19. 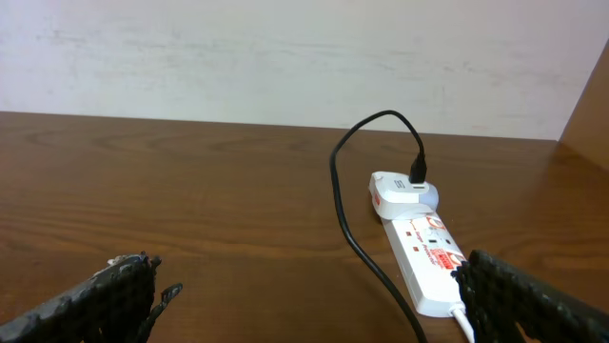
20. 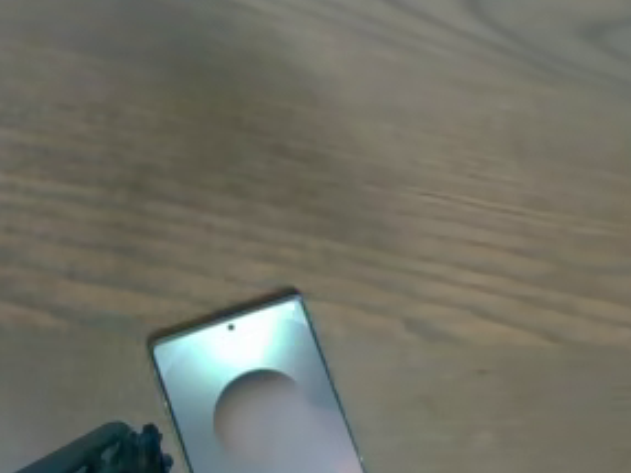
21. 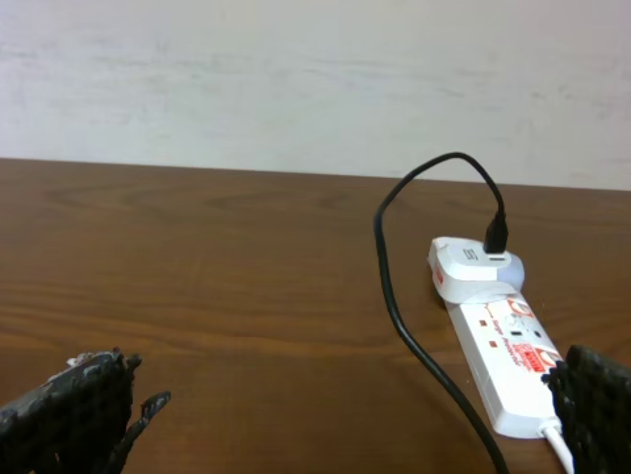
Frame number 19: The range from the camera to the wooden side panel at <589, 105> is 59.6 cm.
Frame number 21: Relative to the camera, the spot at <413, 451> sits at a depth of 26.4 cm.
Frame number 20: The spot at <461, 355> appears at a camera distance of 40.9 cm.
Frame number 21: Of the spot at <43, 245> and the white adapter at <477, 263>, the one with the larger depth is the spot at <43, 245>.
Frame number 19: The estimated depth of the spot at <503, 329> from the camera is 7.2 cm.
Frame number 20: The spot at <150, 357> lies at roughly 36.5 cm from the camera.
